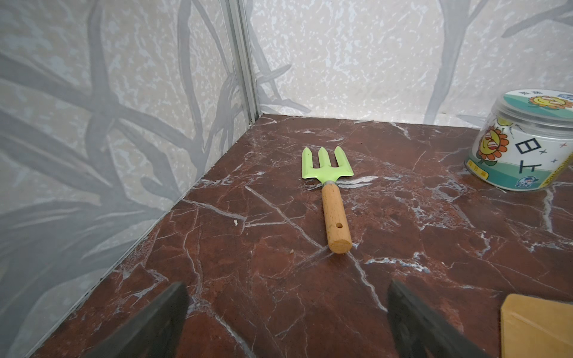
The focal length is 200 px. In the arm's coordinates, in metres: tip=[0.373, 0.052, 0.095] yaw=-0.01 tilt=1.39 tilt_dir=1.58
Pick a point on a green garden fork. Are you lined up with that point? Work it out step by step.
Green garden fork: at (327, 174)
Spot straight below the gripper: (294, 351)
Gap right in the picture ≈ 0.052 m
Gap up in the picture ≈ 0.177 m
Picture right, in the arm's axes = (cos(yaw), sin(yaw)) = (cos(-0.01), sin(-0.01)) = (1.000, -0.010)
Picture up, in the arm's axes = (-sin(yaw), cos(yaw)) = (0.010, 1.000)
Move = gap right × picture right + gap up × picture up = 0.052 × (1.000, -0.010) + 0.177 × (0.010, 1.000) = (0.054, 0.176) m
Target = tip + move = (0.373, 0.052) + (0.054, 0.176) = (0.427, 0.228) m
Length of the move = √(0.054² + 0.176²) = 0.184 m
Lined up (within 0.02 m)? 0.184 ≥ 0.02, so no
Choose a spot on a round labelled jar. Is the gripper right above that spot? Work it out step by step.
Round labelled jar: at (522, 148)
Spot straight below the gripper: (294, 351)
Gap right in the picture ≈ 0.254 m
Gap up in the picture ≈ 0.145 m
Picture right, in the arm's axes = (cos(yaw), sin(yaw)) = (cos(-0.01), sin(-0.01)) = (1.000, -0.010)
Picture up, in the arm's axes = (-sin(yaw), cos(yaw)) = (0.010, 1.000)
Move = gap right × picture right + gap up × picture up = 0.254 × (1.000, -0.010) + 0.145 × (0.010, 1.000) = (0.255, 0.142) m
Target = tip + move = (0.373, 0.052) + (0.255, 0.142) = (0.628, 0.194) m
Length of the move = √(0.255² + 0.142²) = 0.292 m
Lined up (within 0.02 m)? 0.292 ≥ 0.02, so no
